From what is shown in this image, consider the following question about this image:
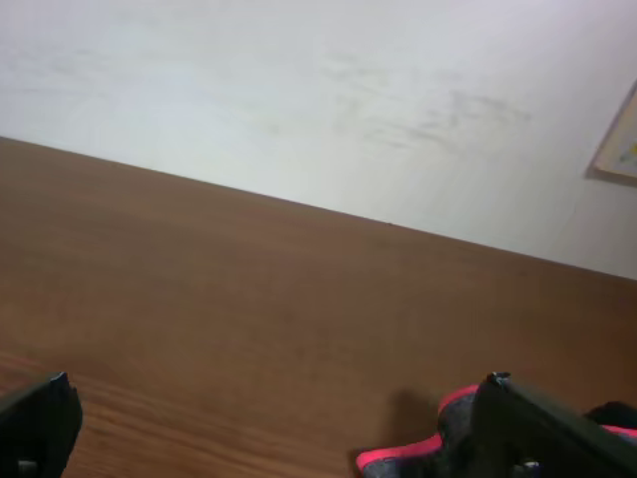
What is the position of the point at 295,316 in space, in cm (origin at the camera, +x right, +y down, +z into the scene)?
(-2.3, 7.2, 40.1)

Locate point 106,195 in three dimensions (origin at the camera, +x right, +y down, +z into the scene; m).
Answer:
(-0.267, -0.054, 0.517)

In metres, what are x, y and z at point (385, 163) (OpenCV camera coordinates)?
(0.090, -0.102, 0.600)

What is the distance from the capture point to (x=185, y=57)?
1.793 ft

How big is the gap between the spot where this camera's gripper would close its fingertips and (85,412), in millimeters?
232

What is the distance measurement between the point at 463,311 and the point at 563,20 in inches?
13.76

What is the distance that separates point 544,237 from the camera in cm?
64.0

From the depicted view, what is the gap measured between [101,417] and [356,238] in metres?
0.381

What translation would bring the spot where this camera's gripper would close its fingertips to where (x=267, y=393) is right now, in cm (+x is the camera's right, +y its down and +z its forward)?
(-2.8, 7.9, 22.1)

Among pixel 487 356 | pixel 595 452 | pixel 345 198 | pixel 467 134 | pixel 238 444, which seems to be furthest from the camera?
pixel 345 198

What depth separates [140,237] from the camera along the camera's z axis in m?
0.456

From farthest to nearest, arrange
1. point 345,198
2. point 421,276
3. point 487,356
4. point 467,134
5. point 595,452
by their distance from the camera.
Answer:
point 345,198 > point 467,134 > point 421,276 > point 487,356 > point 595,452

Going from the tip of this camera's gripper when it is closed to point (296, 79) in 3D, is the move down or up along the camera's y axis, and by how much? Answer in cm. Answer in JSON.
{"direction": "up", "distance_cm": 24.1}

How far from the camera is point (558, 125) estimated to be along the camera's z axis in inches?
22.36

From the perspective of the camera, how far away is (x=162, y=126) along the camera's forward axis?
588mm

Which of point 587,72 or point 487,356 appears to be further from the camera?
point 587,72

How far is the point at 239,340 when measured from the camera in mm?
357

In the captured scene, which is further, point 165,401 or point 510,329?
point 510,329

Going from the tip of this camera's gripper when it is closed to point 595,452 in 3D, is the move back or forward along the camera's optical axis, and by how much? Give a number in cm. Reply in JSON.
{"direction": "back", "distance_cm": 2.9}

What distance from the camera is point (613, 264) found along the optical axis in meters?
0.656

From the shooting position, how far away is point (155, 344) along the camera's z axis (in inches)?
12.93

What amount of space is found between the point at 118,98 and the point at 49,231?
0.239 meters

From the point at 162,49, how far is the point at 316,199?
11.38 inches

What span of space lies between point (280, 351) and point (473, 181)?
38.6 cm

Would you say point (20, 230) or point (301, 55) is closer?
point (20, 230)

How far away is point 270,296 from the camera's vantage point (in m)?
0.419

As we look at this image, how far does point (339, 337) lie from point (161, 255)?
0.658 feet
